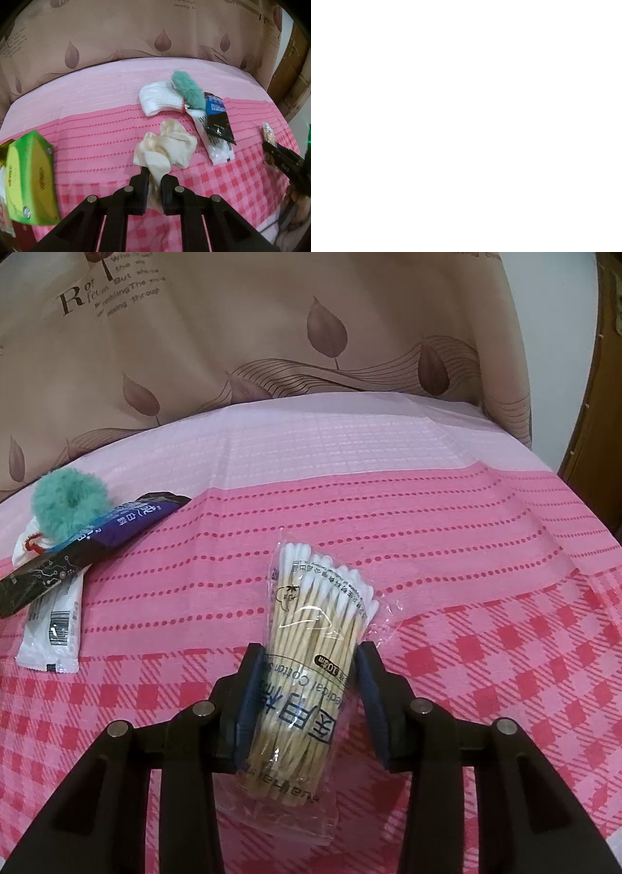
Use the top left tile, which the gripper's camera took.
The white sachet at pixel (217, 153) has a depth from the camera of 15.2 cm.
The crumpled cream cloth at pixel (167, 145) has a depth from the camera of 11.5 cm.
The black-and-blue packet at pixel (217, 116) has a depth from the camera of 16.1 cm.
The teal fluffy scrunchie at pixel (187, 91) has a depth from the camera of 17.3 cm.
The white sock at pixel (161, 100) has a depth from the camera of 18.3 cm.
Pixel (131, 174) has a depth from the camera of 14.4 cm.
